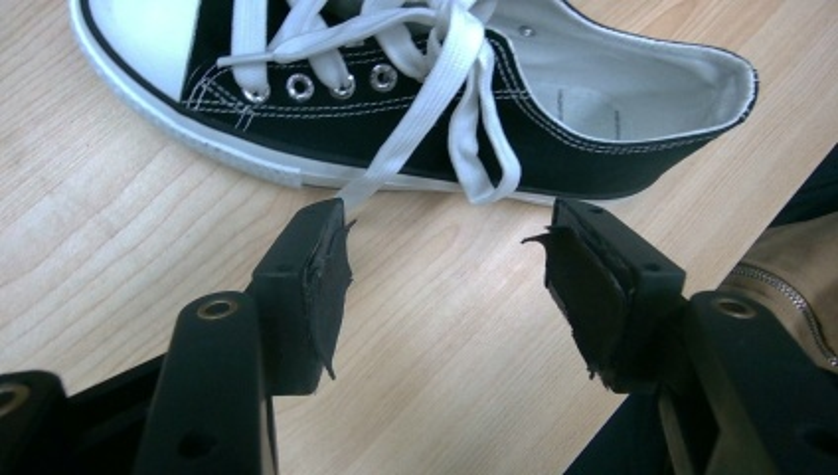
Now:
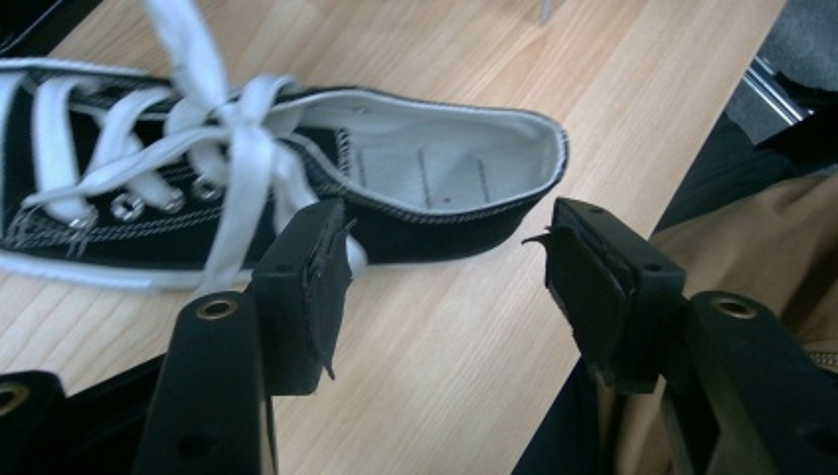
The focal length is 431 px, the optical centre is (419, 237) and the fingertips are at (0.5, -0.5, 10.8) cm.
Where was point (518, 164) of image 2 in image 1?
[670, 114]
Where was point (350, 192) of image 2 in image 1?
[530, 100]
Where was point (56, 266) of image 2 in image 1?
[220, 137]
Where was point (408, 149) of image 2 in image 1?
[549, 88]
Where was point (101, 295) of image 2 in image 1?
[241, 181]
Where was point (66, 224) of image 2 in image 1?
[241, 95]
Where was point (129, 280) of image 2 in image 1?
[280, 164]
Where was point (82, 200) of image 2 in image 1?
[266, 70]
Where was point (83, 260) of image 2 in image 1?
[245, 136]
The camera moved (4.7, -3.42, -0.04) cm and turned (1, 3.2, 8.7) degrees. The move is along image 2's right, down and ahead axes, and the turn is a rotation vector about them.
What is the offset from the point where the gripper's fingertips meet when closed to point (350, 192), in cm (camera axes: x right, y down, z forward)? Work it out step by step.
Match in image 1: (530, 100)
Lens distortion: small
Corrected for the turn = (530, 100) rotated by (-1, -3.2, -8.7) degrees = (483, 97)
Disparity in x = 483 - 350 = 133 px
Pixels from centre = 483 - 419 = 64 px
Depth = (focal length * move right - pixels from centre * move ahead) / disparity = (431 * 4.7 - 64 * (-0.04)) / 133 = (2025.7 - (-2.56)) / 133 = 2028.26 / 133 = 15.3 cm
Right of the camera = (x - centre x) * depth / focal length = (350 - 419) * 15.3 / 431 = -2.4 cm
Down from the camera = (y - centre y) * depth / focal length = (192 - 237) * 15.3 / 431 = -1.6 cm
From the fingertips = (right, down, depth) - fingertips = (-2.4, -1.6, 15.3) - (0.5, -0.5, 10.8) = (-2.9, -1.1, 4.5) cm
Would the fingertips close on that exact spot? no
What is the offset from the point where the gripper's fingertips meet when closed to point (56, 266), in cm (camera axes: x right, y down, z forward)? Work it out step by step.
Match in image 1: (220, 137)
Lens distortion: small
Corrected for the turn = (220, 137) rotated by (-1, -3.2, -8.7) degrees = (178, 176)
Disparity in x = 178 - 56 = 122 px
Pixels from centre = 178 - 419 = -241 px
Depth = (focal length * move right - pixels from centre * move ahead) / disparity = (431 * 4.7 - (-241) * (-0.04)) / 122 = (2025.7 - 9.64) / 122 = 2016.06 / 122 = 16.5 cm
Right of the camera ~ -14.1 cm
Down from the camera ~ 1.1 cm
From the fingertips = (right, down, depth) - fingertips = (-14.1, 1.1, 16.5) - (0.5, -0.5, 10.8) = (-14.6, 1.6, 5.7) cm
Would the fingertips close on that exact spot? no
